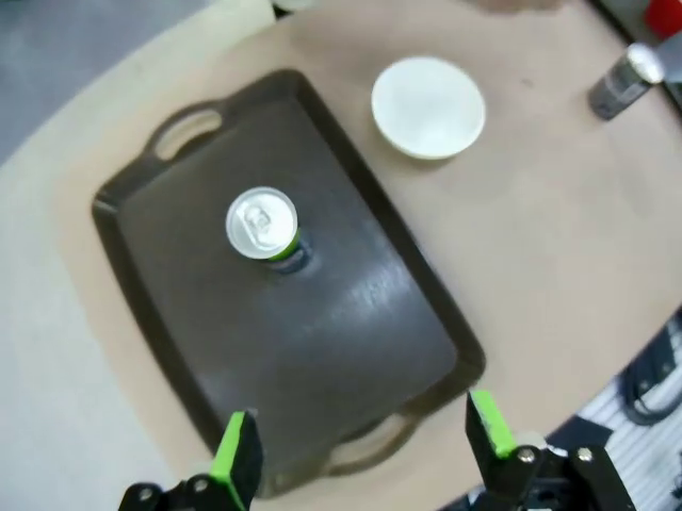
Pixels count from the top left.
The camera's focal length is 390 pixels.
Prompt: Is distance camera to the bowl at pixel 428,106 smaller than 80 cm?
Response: yes

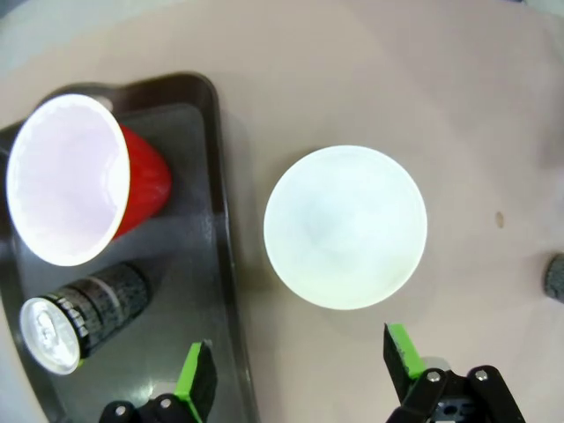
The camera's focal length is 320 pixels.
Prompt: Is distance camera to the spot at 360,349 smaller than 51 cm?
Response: yes

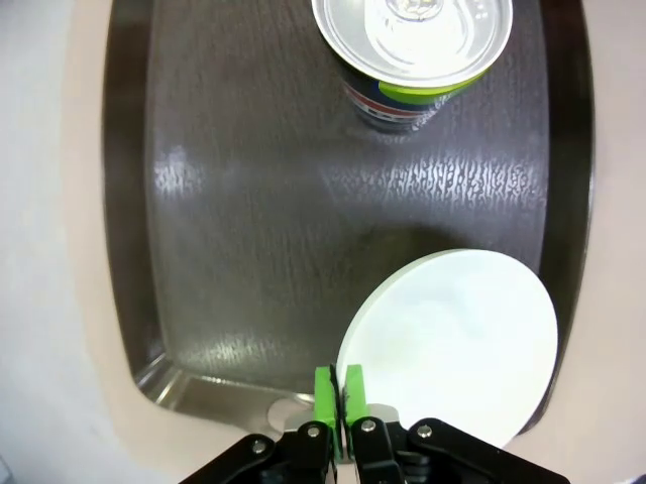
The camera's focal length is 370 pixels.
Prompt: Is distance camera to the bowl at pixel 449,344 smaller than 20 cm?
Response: yes

